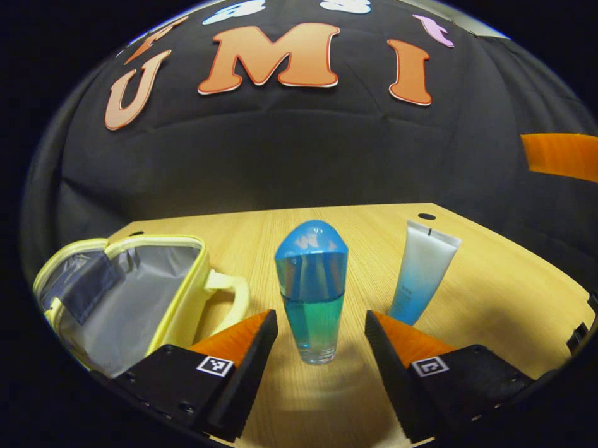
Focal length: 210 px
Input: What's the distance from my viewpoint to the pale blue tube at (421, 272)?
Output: around 13.6 cm
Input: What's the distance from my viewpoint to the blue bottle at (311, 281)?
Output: around 9.4 cm
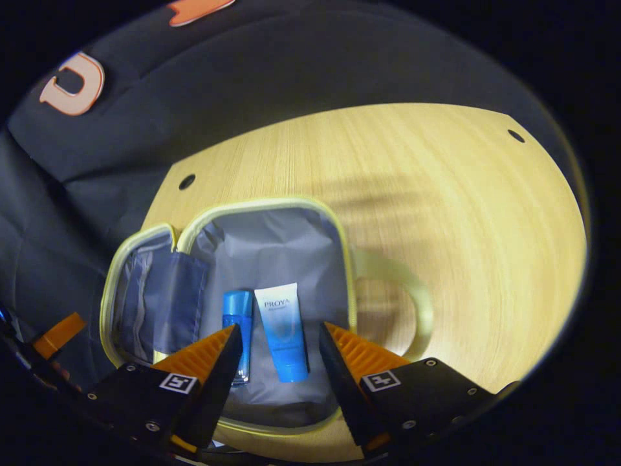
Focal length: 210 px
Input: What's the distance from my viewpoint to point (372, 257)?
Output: around 23.3 cm
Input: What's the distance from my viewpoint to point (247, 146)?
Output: around 40.5 cm
